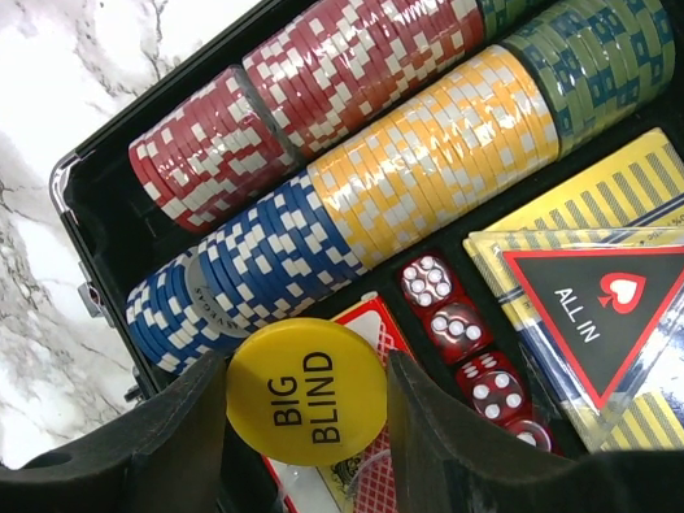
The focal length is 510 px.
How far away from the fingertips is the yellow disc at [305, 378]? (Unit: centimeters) 0.5
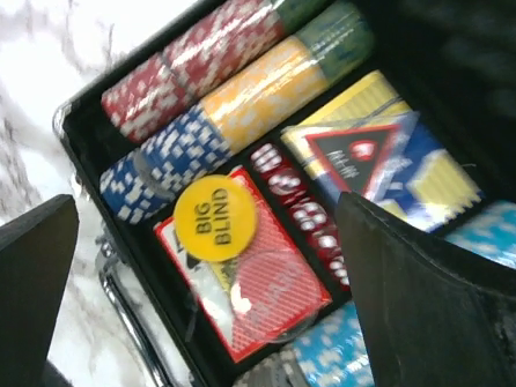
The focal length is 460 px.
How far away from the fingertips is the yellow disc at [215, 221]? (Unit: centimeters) 11.5
